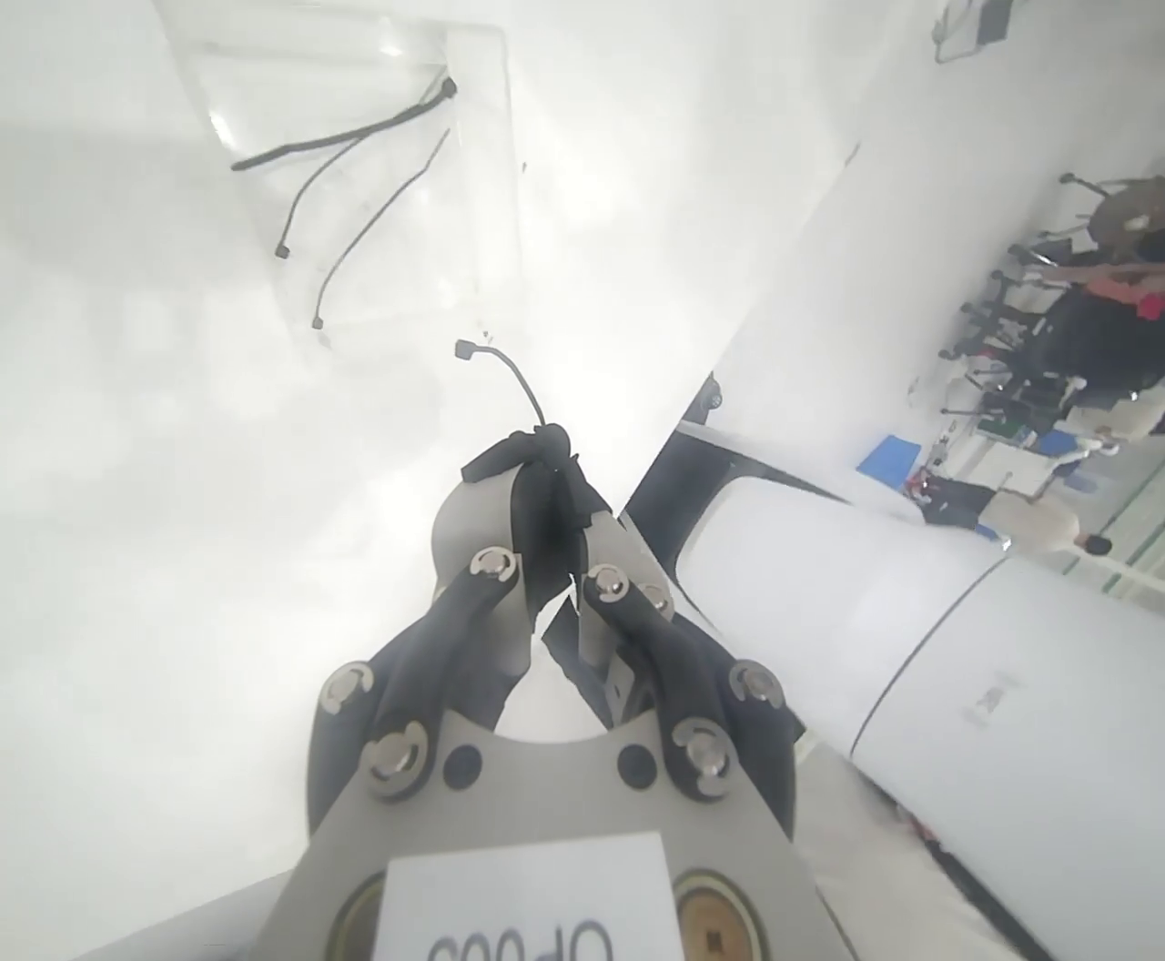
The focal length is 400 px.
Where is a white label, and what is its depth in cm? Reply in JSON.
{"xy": [596, 899], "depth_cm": 4.7}
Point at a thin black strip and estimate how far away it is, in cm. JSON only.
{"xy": [993, 569], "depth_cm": 29.3}
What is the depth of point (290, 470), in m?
0.198
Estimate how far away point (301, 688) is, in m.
0.264
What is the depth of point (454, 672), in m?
0.072
